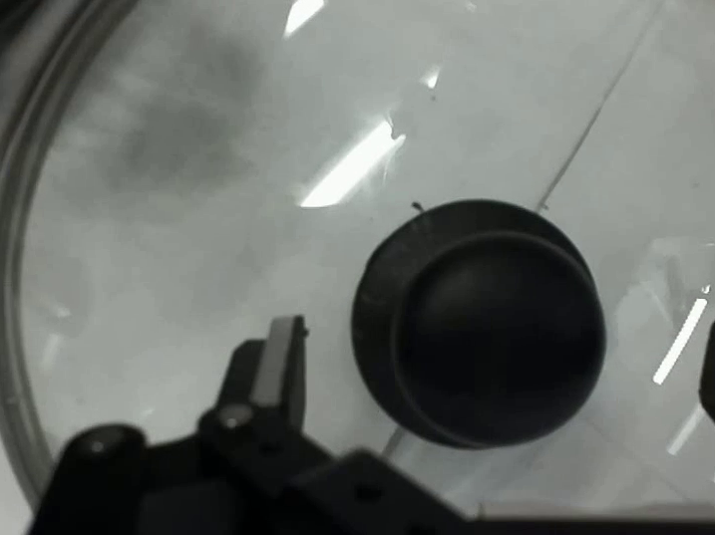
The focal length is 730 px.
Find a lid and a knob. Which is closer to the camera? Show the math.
Lid: at (173, 250), depth ≈ 20.7 cm
Knob: at (503, 339), depth ≈ 16.9 cm
Depths: 16.9 < 20.7
Closer: knob
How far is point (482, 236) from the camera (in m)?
0.174
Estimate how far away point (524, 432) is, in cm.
17.2
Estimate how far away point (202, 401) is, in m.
0.211
